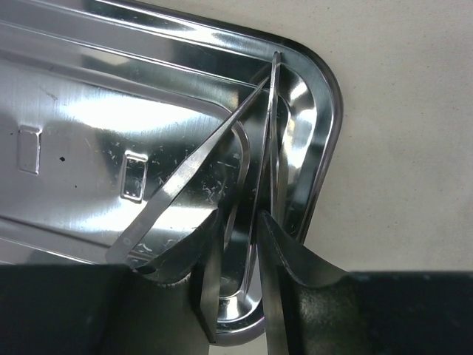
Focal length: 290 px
Give the distance from the end effector fingertips to the tray seen at (114, 88). (in inches) No need to be exact. Leave out the unit. 3
